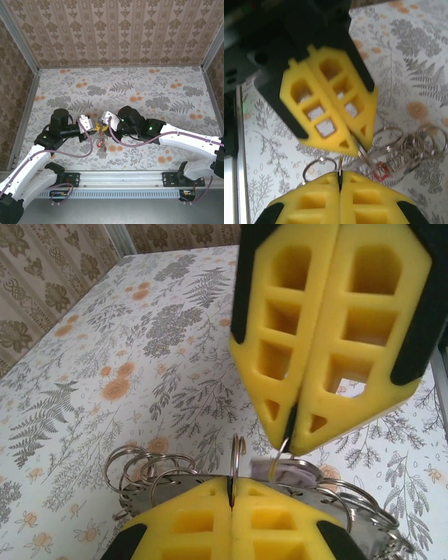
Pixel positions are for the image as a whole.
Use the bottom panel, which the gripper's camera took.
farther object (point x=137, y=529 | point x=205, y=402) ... point x=205, y=402
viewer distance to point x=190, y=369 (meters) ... 0.421
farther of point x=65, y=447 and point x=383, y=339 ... point x=65, y=447
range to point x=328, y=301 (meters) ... 0.065
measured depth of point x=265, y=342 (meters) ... 0.078
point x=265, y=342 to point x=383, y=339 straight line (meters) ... 0.030
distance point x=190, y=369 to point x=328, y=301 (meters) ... 0.365
